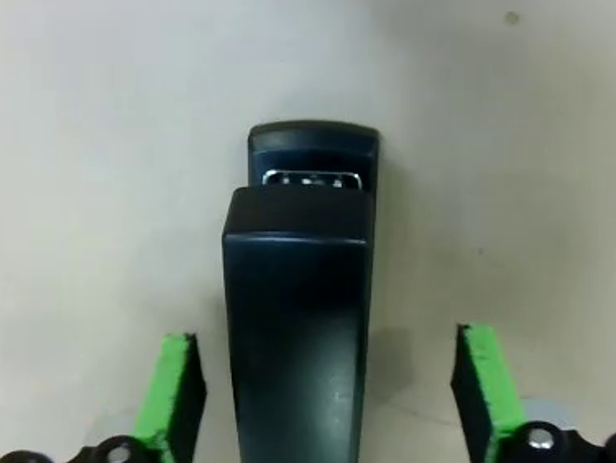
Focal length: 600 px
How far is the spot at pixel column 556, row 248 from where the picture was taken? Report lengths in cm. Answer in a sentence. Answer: The spot at pixel column 556, row 248 sits 15.9 centimetres from the camera.
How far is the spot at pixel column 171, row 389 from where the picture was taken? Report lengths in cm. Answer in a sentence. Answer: The spot at pixel column 171, row 389 sits 12.3 centimetres from the camera.
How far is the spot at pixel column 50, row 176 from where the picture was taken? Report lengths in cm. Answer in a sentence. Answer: The spot at pixel column 50, row 176 sits 15.9 centimetres from the camera.
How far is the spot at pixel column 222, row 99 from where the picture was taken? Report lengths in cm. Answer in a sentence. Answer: The spot at pixel column 222, row 99 sits 14.9 centimetres from the camera.
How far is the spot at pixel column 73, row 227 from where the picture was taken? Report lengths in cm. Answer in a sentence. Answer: The spot at pixel column 73, row 227 sits 16.5 centimetres from the camera.
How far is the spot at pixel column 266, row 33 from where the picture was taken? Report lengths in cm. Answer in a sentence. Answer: The spot at pixel column 266, row 33 sits 14.2 centimetres from the camera.
